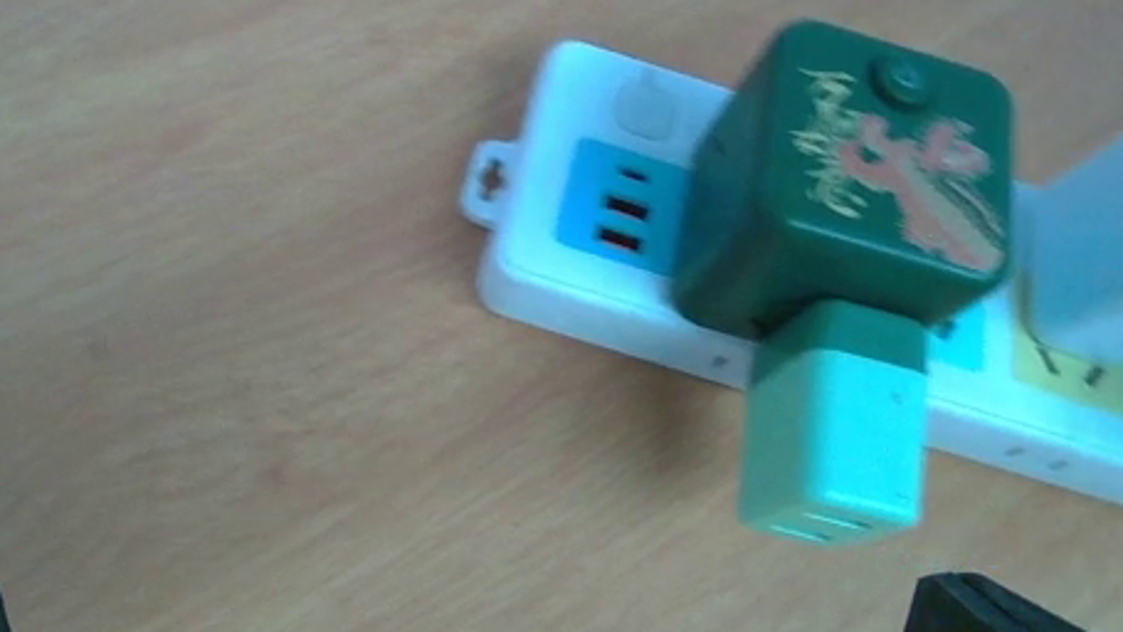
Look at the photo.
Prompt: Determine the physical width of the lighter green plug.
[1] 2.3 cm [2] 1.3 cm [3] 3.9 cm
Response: 3

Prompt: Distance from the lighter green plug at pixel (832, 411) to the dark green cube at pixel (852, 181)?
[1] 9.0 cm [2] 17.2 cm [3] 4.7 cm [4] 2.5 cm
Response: 3

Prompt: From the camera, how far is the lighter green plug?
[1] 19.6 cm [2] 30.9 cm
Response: 1

